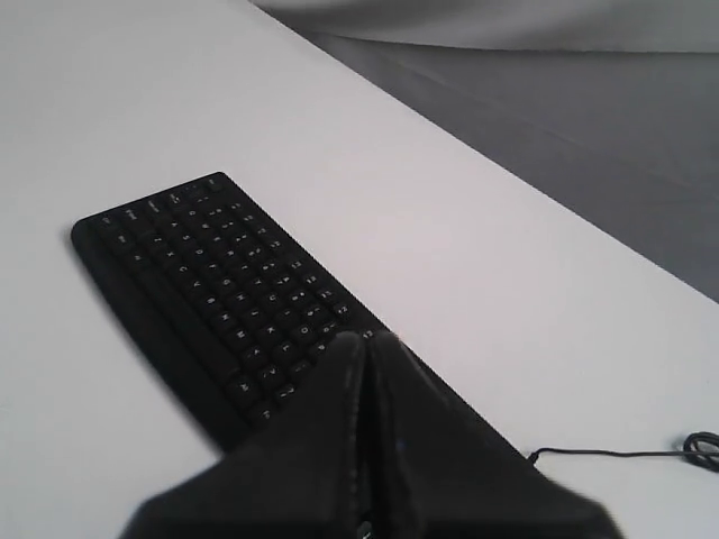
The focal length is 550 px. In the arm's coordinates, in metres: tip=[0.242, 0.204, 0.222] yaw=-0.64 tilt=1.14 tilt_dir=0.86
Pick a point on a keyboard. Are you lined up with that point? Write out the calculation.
Keyboard: at (214, 292)
Going straight down, the gripper lands: below the image
Offset right in the image ≈ -0.068 m
Offset up in the image ≈ 0.206 m
Image right, in the arm's axes = (cos(yaw), sin(yaw)) = (cos(-0.64), sin(-0.64)) = (0.802, -0.597)
Image up, in the arm's axes = (-sin(yaw), cos(yaw)) = (0.597, 0.802)
Move = offset right × image right + offset up × image up = -0.068 × (0.802, -0.597) + 0.206 × (0.597, 0.802) = (0.068, 0.206) m
Target = tip + move = (0.242, 0.204) + (0.068, 0.206) = (0.310, 0.410) m
Length of the move = √(0.068² + 0.206²) = 0.217 m
Lined up (within 0.02 m)? 0.217 ≥ 0.02, so no
